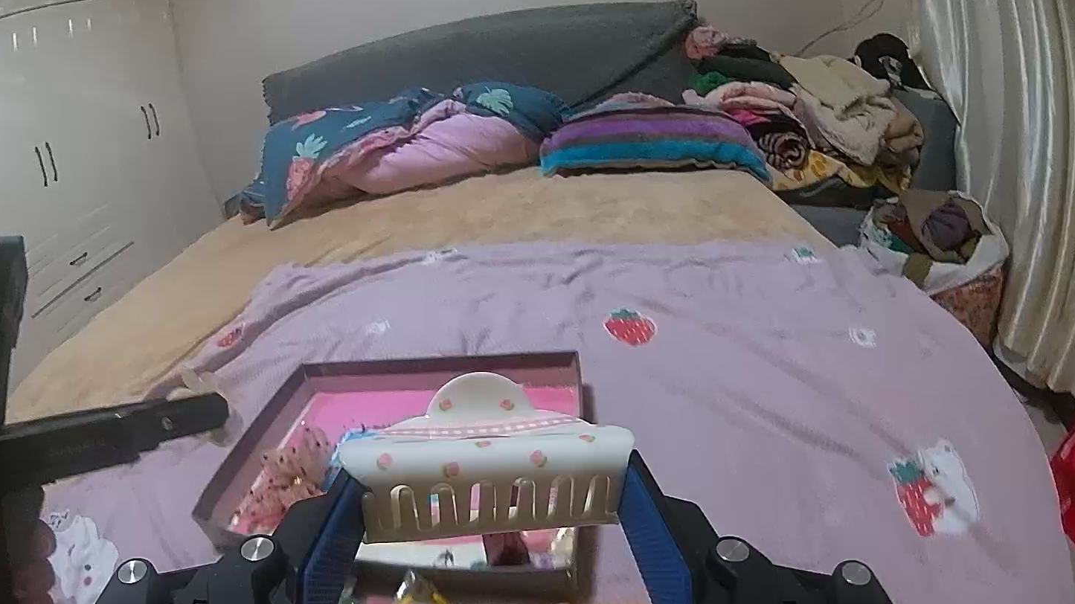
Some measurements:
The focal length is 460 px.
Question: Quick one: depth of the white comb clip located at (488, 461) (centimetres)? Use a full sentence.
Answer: From the viewpoint of this photo, the white comb clip located at (488, 461) is 11 centimetres away.

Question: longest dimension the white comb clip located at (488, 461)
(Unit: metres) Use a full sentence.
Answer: The physical length of the white comb clip located at (488, 461) comes to roughly 0.07 metres.

